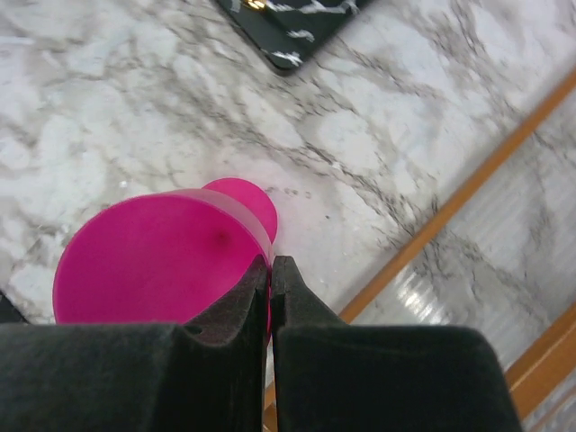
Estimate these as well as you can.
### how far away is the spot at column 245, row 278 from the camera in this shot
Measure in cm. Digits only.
11.3

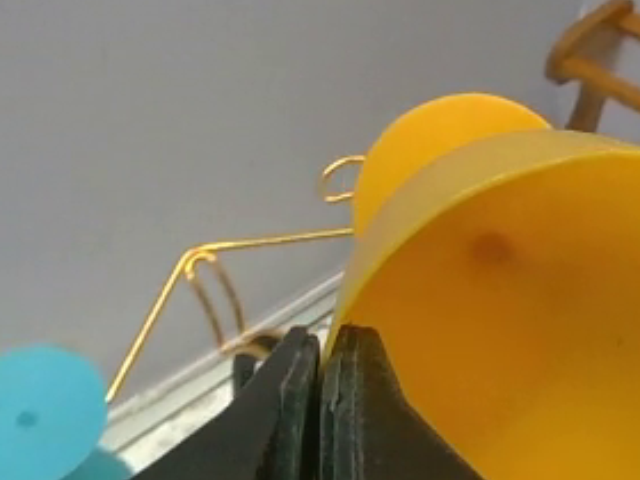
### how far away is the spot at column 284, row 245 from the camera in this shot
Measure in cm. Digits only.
79.6

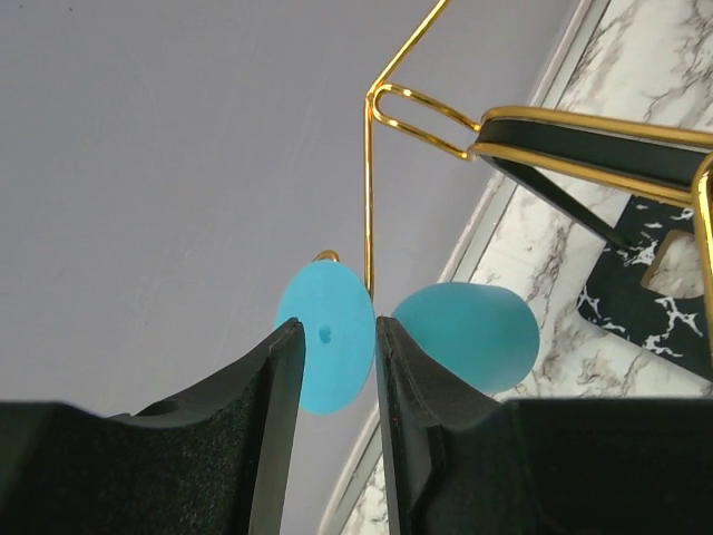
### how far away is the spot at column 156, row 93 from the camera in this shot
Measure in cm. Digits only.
28.9

